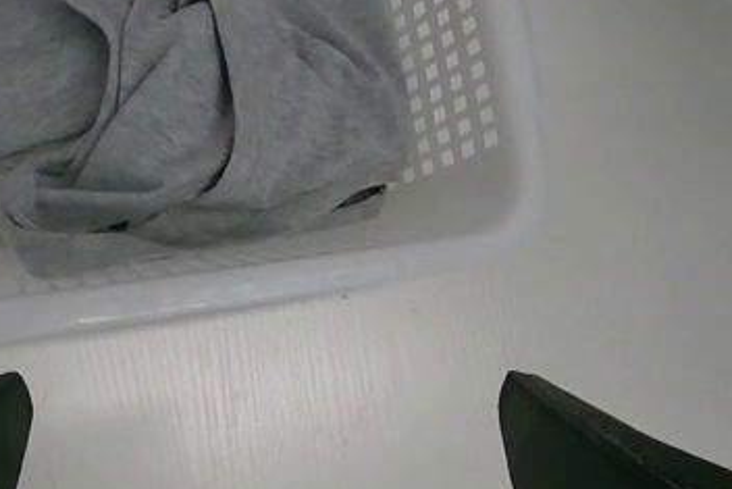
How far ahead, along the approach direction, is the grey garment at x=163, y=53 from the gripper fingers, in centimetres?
approx. 19.5 cm
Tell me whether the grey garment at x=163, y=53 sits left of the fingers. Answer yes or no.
yes
